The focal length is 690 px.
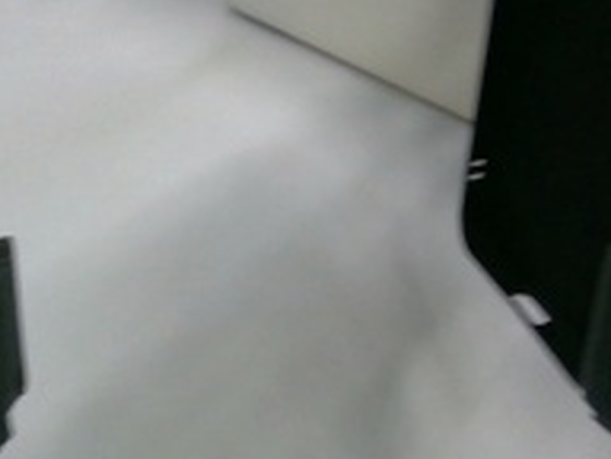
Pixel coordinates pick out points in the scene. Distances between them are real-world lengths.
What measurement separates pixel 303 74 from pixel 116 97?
96 millimetres

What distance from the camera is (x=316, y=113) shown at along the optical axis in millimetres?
338

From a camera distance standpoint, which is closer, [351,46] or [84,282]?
[84,282]

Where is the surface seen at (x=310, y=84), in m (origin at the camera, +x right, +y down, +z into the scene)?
(0.001, -0.073, 0.355)

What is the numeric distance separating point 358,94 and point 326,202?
0.08 metres

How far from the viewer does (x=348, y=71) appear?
0.37 metres

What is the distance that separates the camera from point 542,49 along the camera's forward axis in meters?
0.18

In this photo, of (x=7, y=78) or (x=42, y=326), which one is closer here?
(x=42, y=326)

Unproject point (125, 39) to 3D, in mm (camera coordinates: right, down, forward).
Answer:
(-98, -102, 369)

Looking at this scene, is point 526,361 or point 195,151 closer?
point 526,361

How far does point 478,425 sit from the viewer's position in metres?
0.23

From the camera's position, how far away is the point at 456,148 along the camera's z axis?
0.33 meters

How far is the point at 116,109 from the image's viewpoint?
32.5 cm

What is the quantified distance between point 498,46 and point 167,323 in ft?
0.46

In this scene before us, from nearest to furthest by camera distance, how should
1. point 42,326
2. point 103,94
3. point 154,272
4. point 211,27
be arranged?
point 42,326 < point 154,272 < point 103,94 < point 211,27

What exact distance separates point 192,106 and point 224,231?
0.09 m

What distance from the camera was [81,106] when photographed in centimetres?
32.4

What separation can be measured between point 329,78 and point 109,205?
14.1 centimetres

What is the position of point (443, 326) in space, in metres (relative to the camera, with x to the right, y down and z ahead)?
(0.049, 0.035, 0.255)

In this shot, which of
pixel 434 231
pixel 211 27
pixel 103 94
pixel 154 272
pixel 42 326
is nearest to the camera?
pixel 42 326

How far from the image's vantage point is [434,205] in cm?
30.1

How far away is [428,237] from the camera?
0.29 m

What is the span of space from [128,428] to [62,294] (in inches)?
2.40
